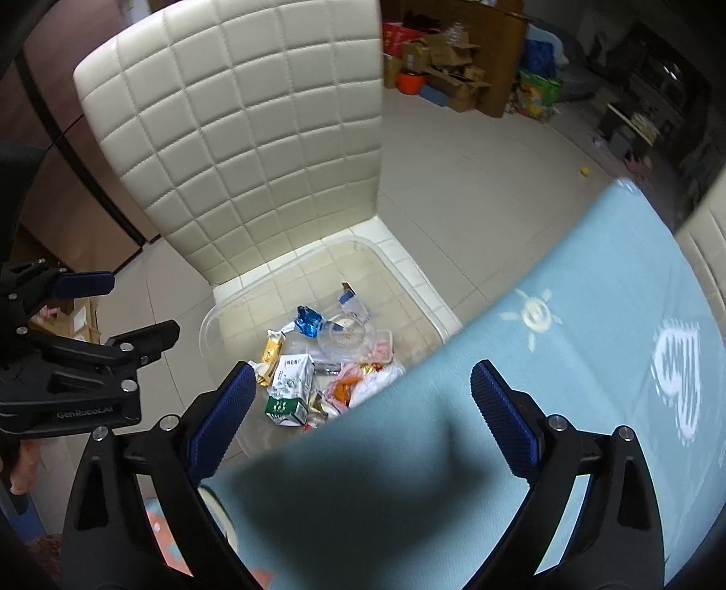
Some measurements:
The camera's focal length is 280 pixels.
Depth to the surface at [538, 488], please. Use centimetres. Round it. 4 cm
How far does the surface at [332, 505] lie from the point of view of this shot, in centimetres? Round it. 12 cm
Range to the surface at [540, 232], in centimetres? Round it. 116 cm
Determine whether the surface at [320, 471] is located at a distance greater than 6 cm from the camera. yes
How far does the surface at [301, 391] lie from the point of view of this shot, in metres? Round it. 0.35 m
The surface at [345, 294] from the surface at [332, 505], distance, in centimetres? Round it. 34 cm
